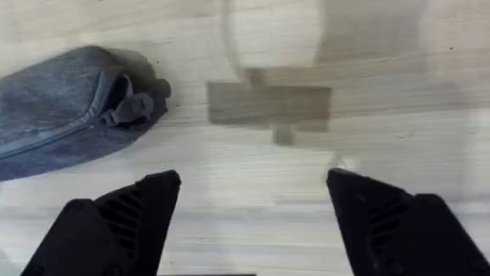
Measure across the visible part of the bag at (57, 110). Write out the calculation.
True size ≈ 9.2 cm
Edges: (42, 62), (74, 164)
Size in pixels = √((74 − 42)² + (164 − 62)²) = 107 px
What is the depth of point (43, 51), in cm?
28.8
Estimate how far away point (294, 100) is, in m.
0.270
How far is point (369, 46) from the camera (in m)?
0.239
